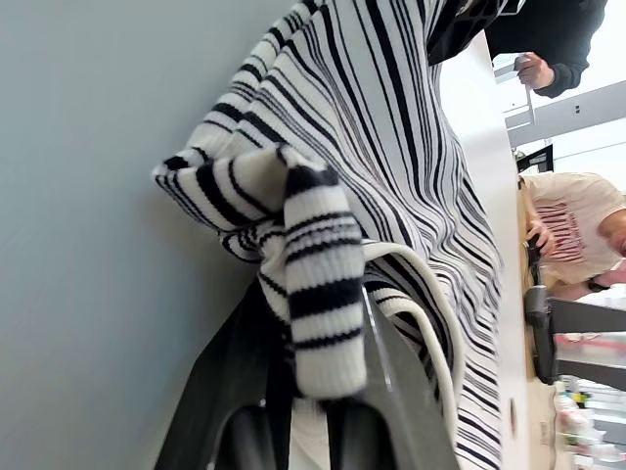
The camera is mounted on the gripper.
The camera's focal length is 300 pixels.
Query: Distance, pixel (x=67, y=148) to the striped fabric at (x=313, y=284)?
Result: A straight line from pixel (x=67, y=148) to the striped fabric at (x=313, y=284) would be 61 millimeters long.
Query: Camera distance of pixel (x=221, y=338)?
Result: From the lens, pixel (x=221, y=338) is about 64 millimeters away.
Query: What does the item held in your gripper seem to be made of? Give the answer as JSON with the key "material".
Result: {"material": "knit fabric"}
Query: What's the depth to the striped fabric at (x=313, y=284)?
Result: The distance from the camera to the striped fabric at (x=313, y=284) is 55 millimeters.
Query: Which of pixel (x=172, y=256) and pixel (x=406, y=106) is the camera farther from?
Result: In this photo, of pixel (x=172, y=256) and pixel (x=406, y=106), the more distant one is pixel (x=406, y=106).
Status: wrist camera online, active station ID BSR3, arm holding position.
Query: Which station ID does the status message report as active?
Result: The active station ID is BSR3.
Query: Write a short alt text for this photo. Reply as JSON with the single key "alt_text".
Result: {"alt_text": "A robot gripper holding black and white striped fabric, with people in the background"}
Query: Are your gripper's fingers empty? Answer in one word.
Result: No
